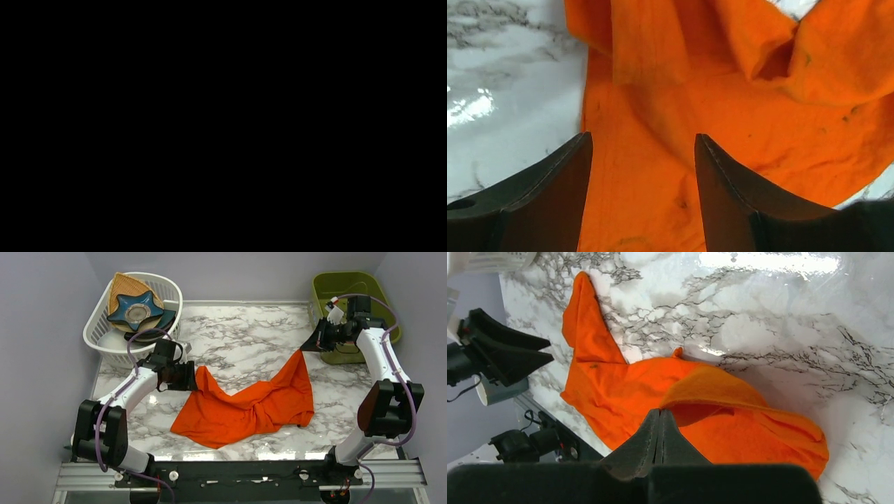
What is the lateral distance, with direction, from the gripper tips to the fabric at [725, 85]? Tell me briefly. About 5.2 cm to the right, I think.
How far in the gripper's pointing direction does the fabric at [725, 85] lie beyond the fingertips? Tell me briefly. Estimated 7.1 cm.
